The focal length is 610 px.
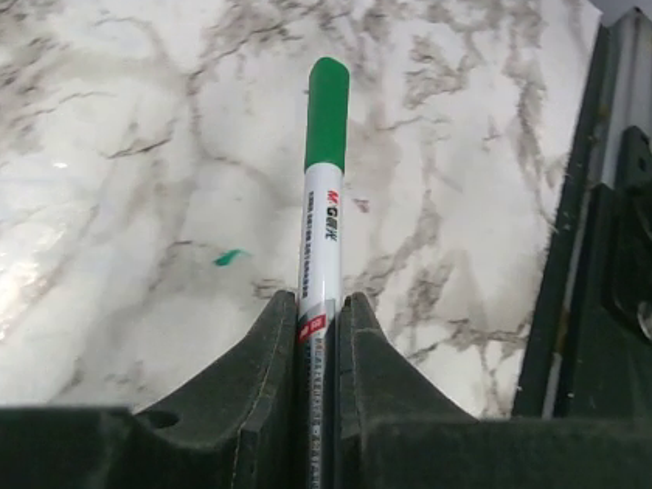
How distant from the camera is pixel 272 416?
0.261 ft

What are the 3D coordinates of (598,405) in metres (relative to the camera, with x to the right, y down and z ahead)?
(0.141, 0.084, 0.310)

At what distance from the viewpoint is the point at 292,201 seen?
25.4 cm

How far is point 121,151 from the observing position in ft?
0.724

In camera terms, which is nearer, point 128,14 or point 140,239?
point 140,239

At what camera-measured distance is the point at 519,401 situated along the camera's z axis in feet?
0.917

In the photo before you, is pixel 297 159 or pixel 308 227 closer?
pixel 308 227

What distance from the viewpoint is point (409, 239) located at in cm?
28.3

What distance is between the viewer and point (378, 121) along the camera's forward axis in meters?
0.308

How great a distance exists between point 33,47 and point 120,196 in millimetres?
63

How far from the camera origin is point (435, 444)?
3.3 cm

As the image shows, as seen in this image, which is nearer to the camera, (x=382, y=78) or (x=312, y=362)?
(x=312, y=362)

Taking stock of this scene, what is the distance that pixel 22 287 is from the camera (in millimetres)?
183

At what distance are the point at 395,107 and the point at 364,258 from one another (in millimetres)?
99

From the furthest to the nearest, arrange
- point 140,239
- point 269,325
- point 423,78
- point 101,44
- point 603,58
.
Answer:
point 603,58 → point 423,78 → point 101,44 → point 140,239 → point 269,325

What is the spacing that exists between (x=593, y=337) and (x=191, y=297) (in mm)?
233

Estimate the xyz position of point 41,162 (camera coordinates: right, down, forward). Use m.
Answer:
(-0.094, -0.027, 0.202)

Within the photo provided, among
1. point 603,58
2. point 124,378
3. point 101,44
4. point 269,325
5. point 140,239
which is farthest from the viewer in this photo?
point 603,58

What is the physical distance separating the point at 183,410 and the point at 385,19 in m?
0.317

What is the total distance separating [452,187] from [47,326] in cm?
21.0

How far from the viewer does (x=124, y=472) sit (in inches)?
1.30

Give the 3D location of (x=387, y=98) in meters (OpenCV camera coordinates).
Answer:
(0.033, -0.078, 0.321)

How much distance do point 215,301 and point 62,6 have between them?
5.03 inches
